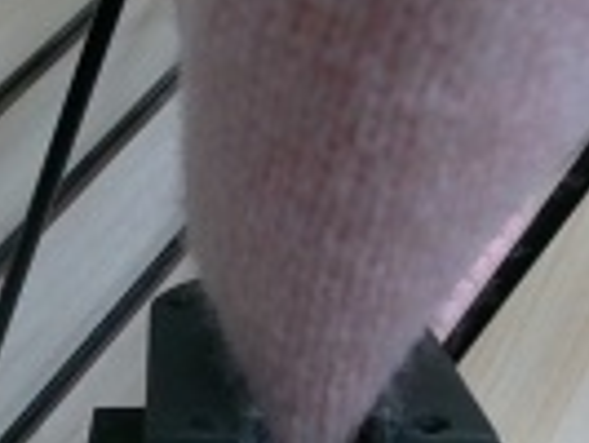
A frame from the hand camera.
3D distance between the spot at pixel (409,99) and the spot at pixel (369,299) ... 0.7 in.
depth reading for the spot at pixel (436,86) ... 2.5 in.
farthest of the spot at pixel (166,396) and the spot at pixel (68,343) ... The spot at pixel (68,343).
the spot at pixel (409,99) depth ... 2.5 in.
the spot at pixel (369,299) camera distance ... 2.9 in.
